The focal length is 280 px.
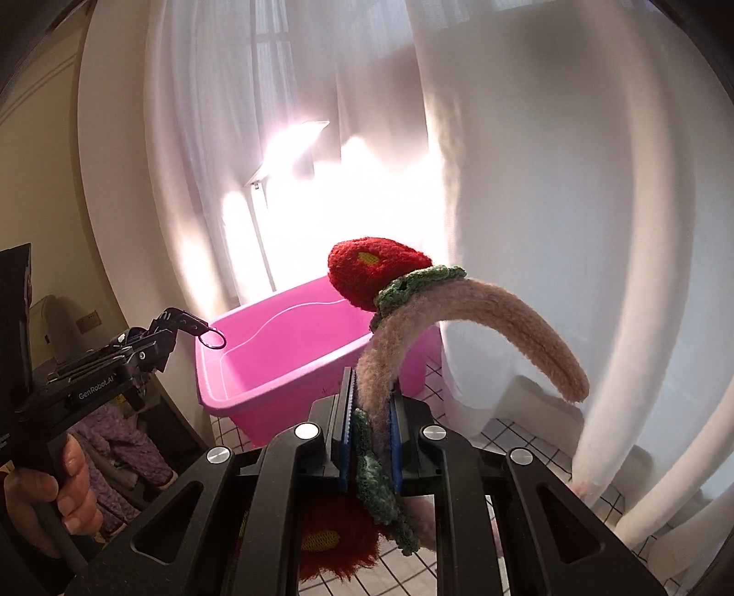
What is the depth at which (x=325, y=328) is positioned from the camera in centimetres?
58.8

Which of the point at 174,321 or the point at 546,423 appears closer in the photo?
the point at 174,321

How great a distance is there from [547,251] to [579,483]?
0.977 feet

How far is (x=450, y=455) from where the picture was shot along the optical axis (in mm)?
69

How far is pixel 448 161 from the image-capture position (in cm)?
24.4

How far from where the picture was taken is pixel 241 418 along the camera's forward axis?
30.2 centimetres

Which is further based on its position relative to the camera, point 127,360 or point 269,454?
point 127,360

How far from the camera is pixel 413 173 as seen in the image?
16.62 inches

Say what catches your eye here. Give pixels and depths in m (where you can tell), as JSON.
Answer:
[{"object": "fuzzy pink headband", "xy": [482, 317]}, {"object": "pink tub", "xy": [257, 390], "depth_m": 0.296}, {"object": "small ring", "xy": [212, 339]}]

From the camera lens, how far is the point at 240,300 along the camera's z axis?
0.66m

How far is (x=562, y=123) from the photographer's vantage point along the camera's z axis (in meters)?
0.19

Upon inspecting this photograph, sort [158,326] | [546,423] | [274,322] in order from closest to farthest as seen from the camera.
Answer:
[158,326] < [546,423] < [274,322]

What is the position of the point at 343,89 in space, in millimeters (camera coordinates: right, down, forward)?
(-41, -377, 370)

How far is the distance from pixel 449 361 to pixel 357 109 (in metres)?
0.41

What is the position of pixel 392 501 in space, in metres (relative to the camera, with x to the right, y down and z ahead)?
(0.008, 0.064, 0.081)

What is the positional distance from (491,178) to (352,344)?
0.24 metres

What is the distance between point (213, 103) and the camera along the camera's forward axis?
0.46 metres

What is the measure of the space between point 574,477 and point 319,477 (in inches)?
14.98
